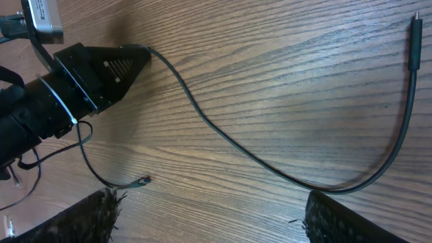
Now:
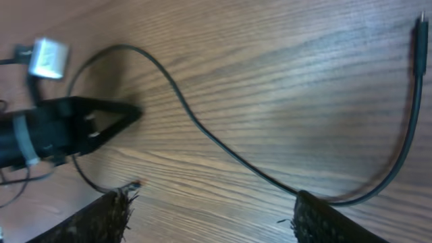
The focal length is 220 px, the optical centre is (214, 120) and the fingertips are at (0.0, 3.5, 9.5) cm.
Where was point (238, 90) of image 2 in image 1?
[244, 86]
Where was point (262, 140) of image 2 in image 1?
[268, 134]
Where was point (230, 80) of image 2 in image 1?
[236, 77]
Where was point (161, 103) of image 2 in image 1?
[170, 101]
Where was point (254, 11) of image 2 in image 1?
[258, 12]
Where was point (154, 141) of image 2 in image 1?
[163, 137]
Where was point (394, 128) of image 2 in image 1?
[391, 120]
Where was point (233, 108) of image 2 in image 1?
[239, 104]
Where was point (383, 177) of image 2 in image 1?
[379, 166]
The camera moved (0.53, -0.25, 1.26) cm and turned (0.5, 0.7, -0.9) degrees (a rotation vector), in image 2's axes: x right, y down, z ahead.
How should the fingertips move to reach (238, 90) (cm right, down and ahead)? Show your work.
Same point in image 1: (244, 86)
Lens distortion: small
Without the rotation = (244, 86) rotated by (-0.5, -0.7, 0.9) degrees = (242, 88)
Parallax in x = 242 - 238 = 4 px, too small to triangulate
Estimated depth ≈ 22.6 cm
Right of the camera = (x - centre x) * depth / focal length = (238 - 214) * 22.6 / 220 = 2.5 cm
Down from the camera = (y - centre y) * depth / focal length = (90 - 120) * 22.6 / 220 = -3.1 cm
Offset = (right, down, depth) - fingertips = (2.5, -3.1, 22.6) - (0.0, 3.5, 9.5) = (2.5, -6.6, 13.1) cm
Between the fingers? no
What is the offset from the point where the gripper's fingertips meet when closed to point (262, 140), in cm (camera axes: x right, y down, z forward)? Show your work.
Same point in image 1: (268, 134)
Lens distortion: small
Without the rotation = (268, 134) rotated by (-0.5, -0.7, 0.9) degrees = (265, 137)
Parallax in x = 265 - 262 = 3 px, too small to triangulate
Estimated depth ≈ 22.1 cm
Right of the camera = (x - centre x) * depth / focal length = (262 - 214) * 22.1 / 220 = 4.8 cm
Down from the camera = (y - centre y) * depth / focal length = (140 - 120) * 22.1 / 220 = 2.0 cm
Offset = (right, down, depth) - fingertips = (4.8, 2.0, 22.1) - (0.0, 3.5, 9.5) = (4.8, -1.5, 12.6) cm
Between the fingers? no
